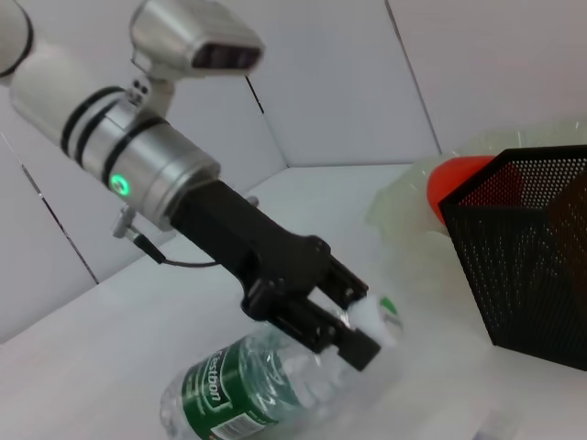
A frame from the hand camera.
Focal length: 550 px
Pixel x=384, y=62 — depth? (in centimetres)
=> 73.1
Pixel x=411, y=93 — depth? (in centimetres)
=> 72.3
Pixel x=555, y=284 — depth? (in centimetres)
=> 30.4
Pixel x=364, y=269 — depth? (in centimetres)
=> 56.1
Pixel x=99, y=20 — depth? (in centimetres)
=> 88.5
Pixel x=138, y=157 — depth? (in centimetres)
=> 33.1
